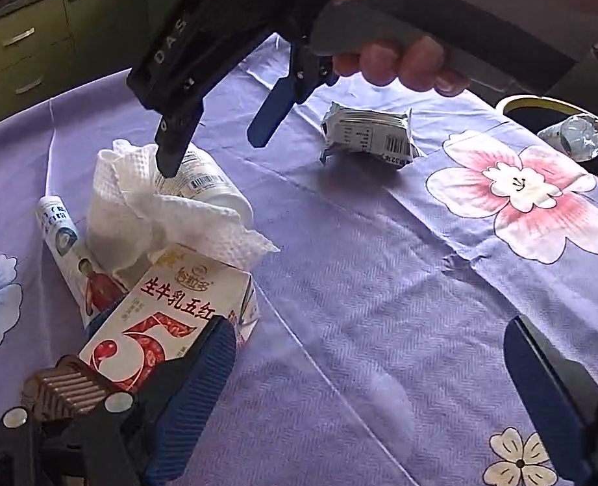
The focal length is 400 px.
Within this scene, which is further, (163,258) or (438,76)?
(163,258)

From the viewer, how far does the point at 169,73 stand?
0.513ft

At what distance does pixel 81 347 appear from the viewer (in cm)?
20.1

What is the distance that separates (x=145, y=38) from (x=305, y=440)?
1961 millimetres

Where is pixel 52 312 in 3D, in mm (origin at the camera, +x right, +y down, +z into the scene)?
(-159, 46, 217)

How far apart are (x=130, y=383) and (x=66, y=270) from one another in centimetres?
10.8

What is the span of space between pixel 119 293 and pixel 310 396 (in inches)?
4.63

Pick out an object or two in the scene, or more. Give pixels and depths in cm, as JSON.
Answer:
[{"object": "purple flowered tablecloth", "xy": [372, 286], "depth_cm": 22.7}, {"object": "small tube", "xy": [64, 240], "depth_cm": 22.1}, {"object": "crushed silver pouch", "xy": [368, 131], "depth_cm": 28.3}, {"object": "red-and-white milk carton", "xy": [164, 319], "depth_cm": 17.5}]

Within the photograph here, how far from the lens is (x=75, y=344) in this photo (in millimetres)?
202

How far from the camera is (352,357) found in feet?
0.65

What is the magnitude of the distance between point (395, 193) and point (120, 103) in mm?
324

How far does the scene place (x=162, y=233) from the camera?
212 mm

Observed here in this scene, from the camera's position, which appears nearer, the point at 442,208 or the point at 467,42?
the point at 467,42

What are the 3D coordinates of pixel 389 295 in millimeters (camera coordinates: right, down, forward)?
(51, 30, 221)

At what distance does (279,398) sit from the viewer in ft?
0.60

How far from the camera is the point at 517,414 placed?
6.46 inches

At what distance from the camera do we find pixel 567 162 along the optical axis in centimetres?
30.9

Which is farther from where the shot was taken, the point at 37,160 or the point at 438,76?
the point at 37,160
